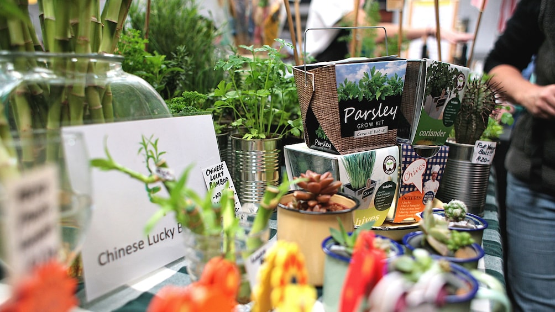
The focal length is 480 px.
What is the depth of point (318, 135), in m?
0.823
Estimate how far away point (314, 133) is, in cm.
83.1
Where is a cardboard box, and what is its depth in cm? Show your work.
Location: (350, 166)
Edge pixels: (284, 149), (397, 192)
Apparent size = sqrt((397 - 284)^2 + (192 - 149)^2) = 121 px
True size: about 20.2 cm
Depth = focal length * true size / apparent size = 480 * 20.2 / 121 = 80.1 cm
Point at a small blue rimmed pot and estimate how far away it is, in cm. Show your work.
Location: (462, 262)
Edge pixels: (403, 239), (478, 259)
Apparent size = sqrt((478 - 403)^2 + (259 - 239)^2) = 78 px
True size: about 10.1 cm
Depth = focal length * true size / apparent size = 480 * 10.1 / 78 = 62.2 cm
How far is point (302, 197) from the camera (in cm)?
64.9
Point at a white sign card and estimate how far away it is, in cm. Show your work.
Location: (130, 197)
Edge pixels: (92, 299), (170, 118)
Apparent size = sqrt((170 - 92)^2 + (299 - 118)^2) = 197 px
True size: about 26.4 cm
Depth = focal length * true size / apparent size = 480 * 26.4 / 197 = 64.3 cm
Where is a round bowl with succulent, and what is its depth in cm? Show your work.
Location: (314, 216)
Edge pixels: (309, 282), (321, 173)
Apparent size = sqrt((321 - 309)^2 + (282 - 173)^2) = 110 px
True size: about 14.6 cm
Depth = focal length * true size / apparent size = 480 * 14.6 / 110 = 63.7 cm
